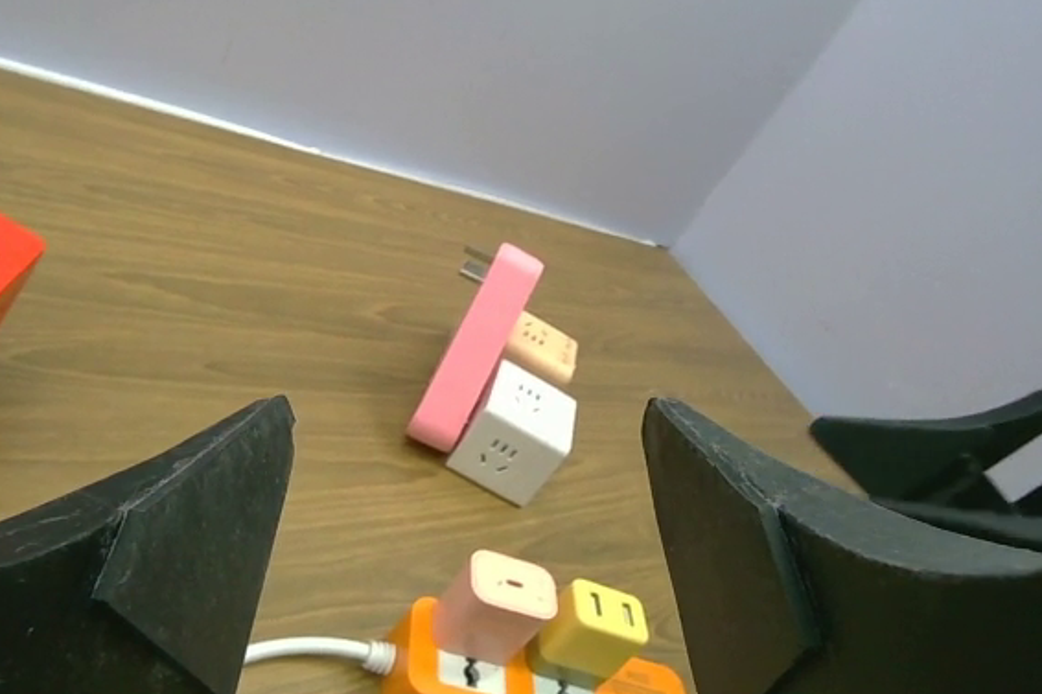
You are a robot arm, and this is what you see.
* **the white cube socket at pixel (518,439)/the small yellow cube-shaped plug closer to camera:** The small yellow cube-shaped plug
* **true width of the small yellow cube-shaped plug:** 43 mm
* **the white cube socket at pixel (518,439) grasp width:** 61 mm
